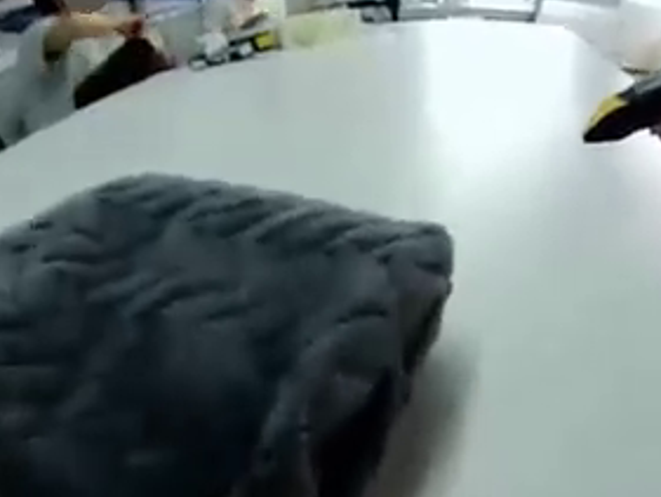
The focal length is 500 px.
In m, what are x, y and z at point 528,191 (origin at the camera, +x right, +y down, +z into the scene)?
(0.151, -0.047, 0.359)

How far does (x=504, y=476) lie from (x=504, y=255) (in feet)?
0.507

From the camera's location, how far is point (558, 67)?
872 mm

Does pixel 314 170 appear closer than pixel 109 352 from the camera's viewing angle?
No

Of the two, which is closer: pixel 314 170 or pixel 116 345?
pixel 116 345

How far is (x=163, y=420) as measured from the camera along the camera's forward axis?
5.21 inches

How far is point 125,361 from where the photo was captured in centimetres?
14.2

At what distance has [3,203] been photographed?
20.59 inches

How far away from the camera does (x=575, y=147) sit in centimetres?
44.8

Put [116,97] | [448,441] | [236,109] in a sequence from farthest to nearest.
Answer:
1. [116,97]
2. [236,109]
3. [448,441]

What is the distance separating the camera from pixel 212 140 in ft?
1.861

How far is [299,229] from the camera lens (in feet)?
0.596

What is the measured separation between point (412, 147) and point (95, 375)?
38.5 cm

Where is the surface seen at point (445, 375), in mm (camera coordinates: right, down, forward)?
(50, 53, 204)

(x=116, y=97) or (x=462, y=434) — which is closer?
(x=462, y=434)

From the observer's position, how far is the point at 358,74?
0.849 meters

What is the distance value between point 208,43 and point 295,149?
3.146ft

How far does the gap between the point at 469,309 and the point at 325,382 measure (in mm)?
131

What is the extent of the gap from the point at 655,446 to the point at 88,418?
0.208 meters

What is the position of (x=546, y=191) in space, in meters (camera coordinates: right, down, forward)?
(0.167, -0.048, 0.358)

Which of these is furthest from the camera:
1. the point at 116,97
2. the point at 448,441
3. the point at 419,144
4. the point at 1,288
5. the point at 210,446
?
the point at 116,97

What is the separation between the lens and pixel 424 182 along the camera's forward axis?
38.8 cm

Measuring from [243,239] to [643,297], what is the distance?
0.710 ft
